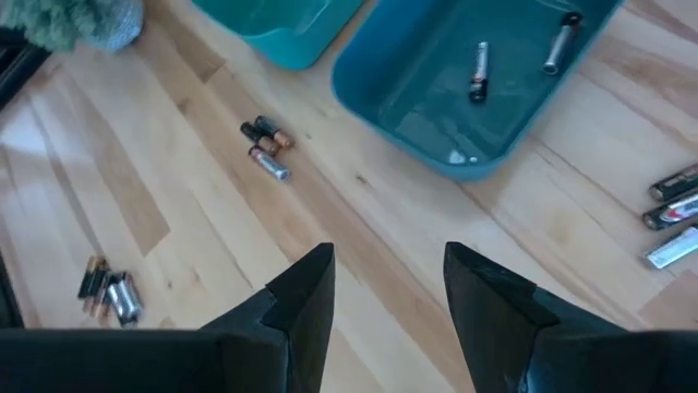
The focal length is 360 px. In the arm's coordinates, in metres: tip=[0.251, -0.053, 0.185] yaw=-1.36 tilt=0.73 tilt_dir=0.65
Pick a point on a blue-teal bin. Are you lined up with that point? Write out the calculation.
Blue-teal bin: pixel (406, 61)
Spot straight below the gripper: (451, 288)
Error right in the image ≈ -0.025 m
Error up in the image ≈ 0.204 m
Image right, in the arm's axes = (cos(yaw), sin(yaw)) = (cos(-1.36), sin(-1.36)) = (0.209, -0.978)
Image up, in the arm's axes = (-sin(yaw), cos(yaw)) = (0.978, 0.209)
Move = error right × image right + error up × image up = -0.025 × (0.209, -0.978) + 0.204 × (0.978, 0.209) = (0.194, 0.067) m
Goal = tip + move = (0.251, -0.053) + (0.194, 0.067) = (0.445, 0.014) m
Distance to move = √(0.194² + 0.067²) = 0.205 m
Lined up (within 0.02 m)? 0.205 ≥ 0.02, so no
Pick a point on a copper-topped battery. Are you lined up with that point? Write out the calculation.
Copper-topped battery: pixel (251, 131)
Spot straight below the gripper: (451, 288)
Error right in the image ≈ -0.190 m
Error up in the image ≈ 0.159 m
Image right, in the arm's axes = (cos(yaw), sin(yaw)) = (cos(-1.36), sin(-1.36)) = (0.209, -0.978)
Image up, in the arm's axes = (-sin(yaw), cos(yaw)) = (0.978, 0.209)
Move = error right × image right + error up × image up = -0.190 × (0.209, -0.978) + 0.159 × (0.978, 0.209) = (0.116, 0.219) m
Goal = tip + move = (0.251, -0.053) + (0.116, 0.219) = (0.367, 0.166) m
Distance to move = √(0.116² + 0.219²) = 0.248 m
Lined up (within 0.02 m)? 0.248 ≥ 0.02, so no
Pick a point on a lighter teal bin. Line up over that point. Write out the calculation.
Lighter teal bin: pixel (295, 43)
Spot straight below the gripper: (451, 288)
Error right in the image ≈ -0.119 m
Error up in the image ≈ 0.218 m
Image right, in the arm's axes = (cos(yaw), sin(yaw)) = (cos(-1.36), sin(-1.36)) = (0.209, -0.978)
Image up, in the arm's axes = (-sin(yaw), cos(yaw)) = (0.978, 0.209)
Move = error right × image right + error up × image up = -0.119 × (0.209, -0.978) + 0.218 × (0.978, 0.209) = (0.188, 0.162) m
Goal = tip + move = (0.251, -0.053) + (0.188, 0.162) = (0.439, 0.109) m
Distance to move = √(0.188² + 0.162²) = 0.248 m
Already lined up (within 0.02 m)? 0.248 ≥ 0.02, so no
